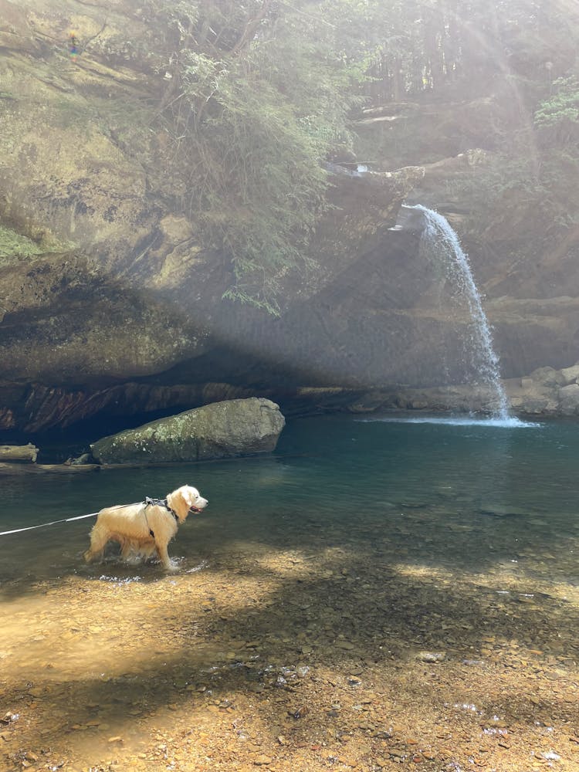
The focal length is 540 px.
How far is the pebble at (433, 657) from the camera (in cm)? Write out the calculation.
Edge pixels: (417, 656), (445, 657)
True size ≈ 24.0 cm
Size in the image = √((445 - 417)² + (657 - 656)²) = 28 px
Depth = focal length · true size / size in the image = 540 · 24.0 / 28 = 462.9 cm
